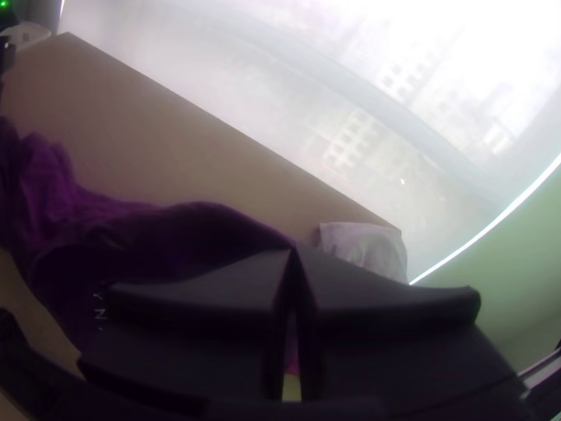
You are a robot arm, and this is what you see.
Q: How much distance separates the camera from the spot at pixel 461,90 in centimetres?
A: Measured from the camera, the spot at pixel 461,90 is 49 cm away.
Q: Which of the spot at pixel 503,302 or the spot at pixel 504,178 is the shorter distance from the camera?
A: Of the spot at pixel 503,302 and the spot at pixel 504,178, the camera is closer to the spot at pixel 504,178.
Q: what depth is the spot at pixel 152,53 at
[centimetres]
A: The spot at pixel 152,53 is at a depth of 69 cm.
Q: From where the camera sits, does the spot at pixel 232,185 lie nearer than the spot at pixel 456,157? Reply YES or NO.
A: YES
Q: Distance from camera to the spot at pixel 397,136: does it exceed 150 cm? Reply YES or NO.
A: NO
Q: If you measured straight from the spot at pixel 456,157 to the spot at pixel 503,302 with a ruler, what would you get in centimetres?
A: Taking depth into account, the spot at pixel 456,157 and the spot at pixel 503,302 are 77 cm apart.
